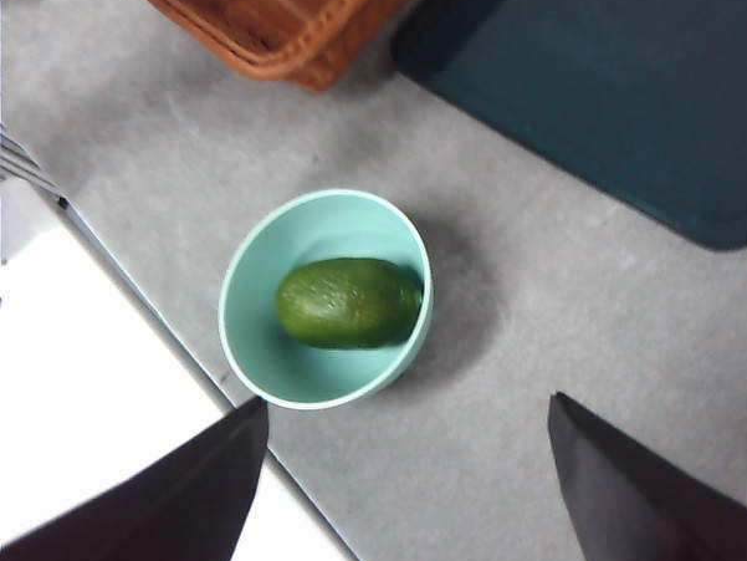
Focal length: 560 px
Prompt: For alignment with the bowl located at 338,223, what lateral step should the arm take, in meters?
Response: For the bowl located at 338,223: 0.041 meters left.

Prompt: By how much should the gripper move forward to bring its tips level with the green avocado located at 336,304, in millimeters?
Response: 162 millimeters.

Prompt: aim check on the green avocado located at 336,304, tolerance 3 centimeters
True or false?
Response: false

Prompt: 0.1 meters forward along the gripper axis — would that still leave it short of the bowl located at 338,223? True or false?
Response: true

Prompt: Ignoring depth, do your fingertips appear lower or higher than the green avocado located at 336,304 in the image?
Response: The fingertips are lower in the image.

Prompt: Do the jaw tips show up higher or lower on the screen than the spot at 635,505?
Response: The jaw tips are higher in the shot.

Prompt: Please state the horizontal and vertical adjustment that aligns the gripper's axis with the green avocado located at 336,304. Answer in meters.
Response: Go 0.038 meters left and 0.046 meters down.

